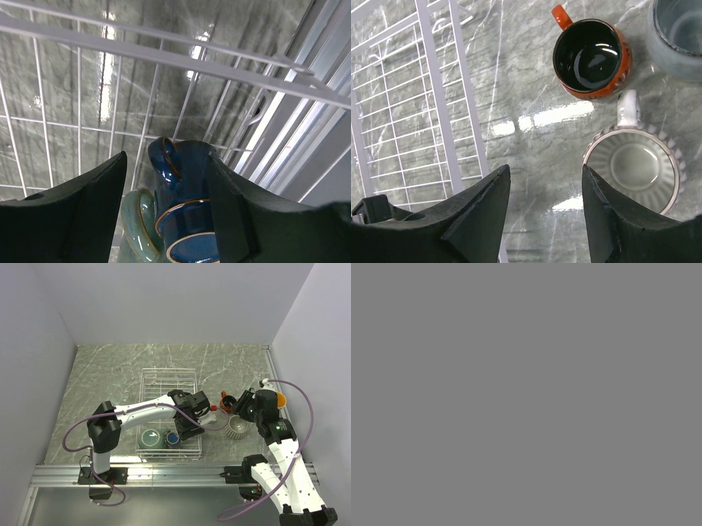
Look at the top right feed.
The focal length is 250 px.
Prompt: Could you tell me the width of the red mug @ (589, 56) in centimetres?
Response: Width-wise, the red mug @ (589, 56) comes in at 8 centimeters.

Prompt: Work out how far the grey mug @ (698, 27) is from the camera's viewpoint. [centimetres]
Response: Looking through the camera, the grey mug @ (698, 27) is about 26 centimeters away.

